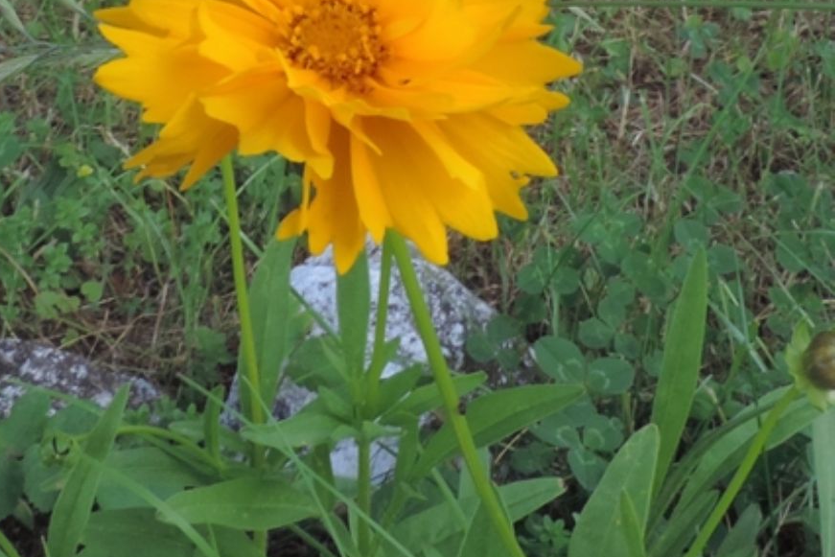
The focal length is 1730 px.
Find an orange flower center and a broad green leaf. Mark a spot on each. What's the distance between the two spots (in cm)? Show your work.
Orange flower center: at (336, 41), depth: about 21.2 cm
Broad green leaf: at (608, 543), depth: about 23.0 cm
Difference in the image plane: about 7.4 cm
Depth difference = 23.0 - 21.2 = 1.8 cm
Total distance = sqrt(difference in the image plane^2 + depth difference^2) = sqrt(7.4^2 + 1.8^2) = 7.6 cm
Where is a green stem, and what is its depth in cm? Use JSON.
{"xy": [475, 462], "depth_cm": 19.8}
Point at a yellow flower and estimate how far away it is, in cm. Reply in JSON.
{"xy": [343, 46], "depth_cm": 21.2}
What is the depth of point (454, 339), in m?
0.338
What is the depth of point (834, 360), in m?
0.203
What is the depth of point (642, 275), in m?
0.331
